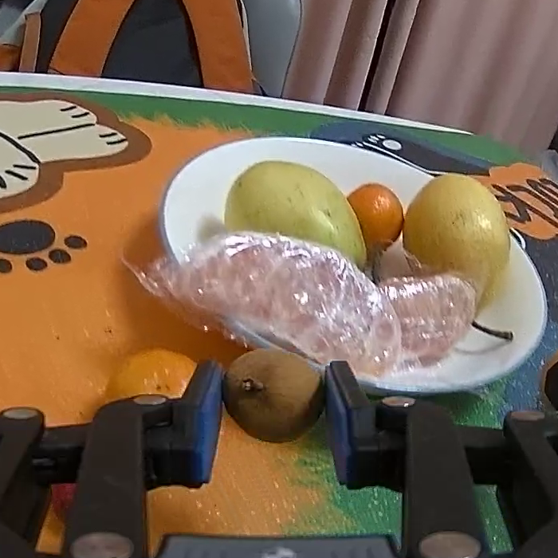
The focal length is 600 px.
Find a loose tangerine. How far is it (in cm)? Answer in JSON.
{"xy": [151, 375], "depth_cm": 20.3}
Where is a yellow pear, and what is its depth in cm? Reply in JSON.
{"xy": [458, 229], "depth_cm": 29.2}
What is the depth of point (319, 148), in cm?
37.6
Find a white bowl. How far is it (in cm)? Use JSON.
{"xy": [526, 333], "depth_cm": 26.9}
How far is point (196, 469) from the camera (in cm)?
10.0
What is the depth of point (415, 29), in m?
1.623
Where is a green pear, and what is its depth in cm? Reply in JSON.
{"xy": [295, 203], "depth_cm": 27.0}
